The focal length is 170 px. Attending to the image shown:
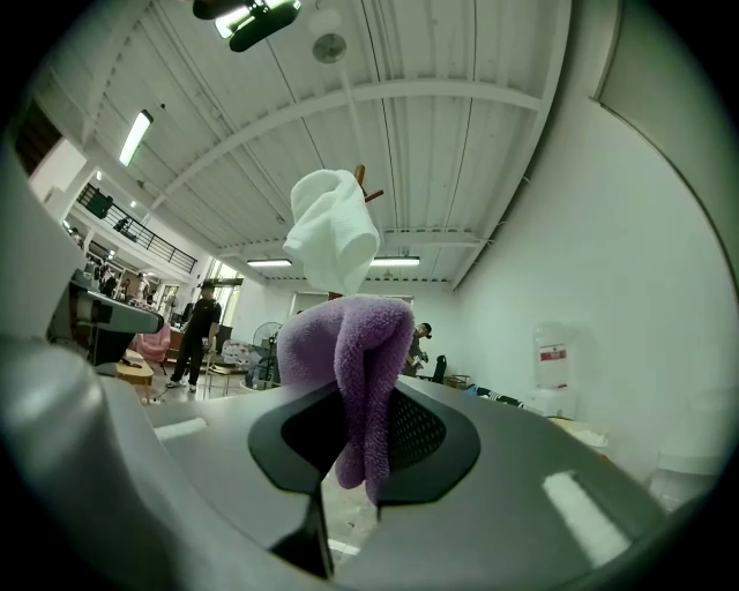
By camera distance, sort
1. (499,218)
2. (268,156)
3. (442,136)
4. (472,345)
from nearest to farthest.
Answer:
1. (442,136)
2. (268,156)
3. (499,218)
4. (472,345)

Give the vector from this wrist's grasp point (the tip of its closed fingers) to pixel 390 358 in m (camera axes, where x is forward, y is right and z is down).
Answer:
(-0.031, 0.016, -0.021)

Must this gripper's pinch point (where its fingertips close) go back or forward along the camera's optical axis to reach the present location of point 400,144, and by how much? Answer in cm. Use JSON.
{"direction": "forward", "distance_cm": 126.2}

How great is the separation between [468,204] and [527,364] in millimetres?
1963

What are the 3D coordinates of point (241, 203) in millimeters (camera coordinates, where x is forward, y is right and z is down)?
(2157, -1968, -1308)

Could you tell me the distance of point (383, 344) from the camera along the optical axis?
77 millimetres

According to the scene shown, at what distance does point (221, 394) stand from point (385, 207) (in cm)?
374.6

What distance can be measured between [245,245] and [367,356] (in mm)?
4265

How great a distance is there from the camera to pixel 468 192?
5.759 ft

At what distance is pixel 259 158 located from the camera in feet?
4.92

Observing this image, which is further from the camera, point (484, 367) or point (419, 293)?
point (419, 293)

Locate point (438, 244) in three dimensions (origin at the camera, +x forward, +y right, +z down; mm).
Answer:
(2465, 1010, -671)

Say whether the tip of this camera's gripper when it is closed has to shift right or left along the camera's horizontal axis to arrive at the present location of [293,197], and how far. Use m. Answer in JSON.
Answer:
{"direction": "left", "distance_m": 0.173}

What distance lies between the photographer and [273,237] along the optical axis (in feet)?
9.81

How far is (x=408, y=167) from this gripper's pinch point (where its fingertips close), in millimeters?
2036

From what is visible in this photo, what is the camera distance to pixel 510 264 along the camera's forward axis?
1.78m

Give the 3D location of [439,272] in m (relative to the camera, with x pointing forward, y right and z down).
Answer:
(3.785, 1.558, -0.364)

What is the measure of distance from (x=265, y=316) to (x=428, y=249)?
4492 millimetres

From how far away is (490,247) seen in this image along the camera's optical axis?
233.0 cm

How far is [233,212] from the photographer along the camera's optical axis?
2343mm

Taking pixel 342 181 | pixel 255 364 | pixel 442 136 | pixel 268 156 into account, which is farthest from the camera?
pixel 255 364

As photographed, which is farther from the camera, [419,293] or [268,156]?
[419,293]

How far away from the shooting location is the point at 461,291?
365.4 centimetres

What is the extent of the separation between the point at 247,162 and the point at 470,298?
160.71 inches

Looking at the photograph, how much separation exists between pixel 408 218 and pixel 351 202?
2.28 m

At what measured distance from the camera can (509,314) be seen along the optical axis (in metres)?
1.77

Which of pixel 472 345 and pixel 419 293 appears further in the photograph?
pixel 419 293
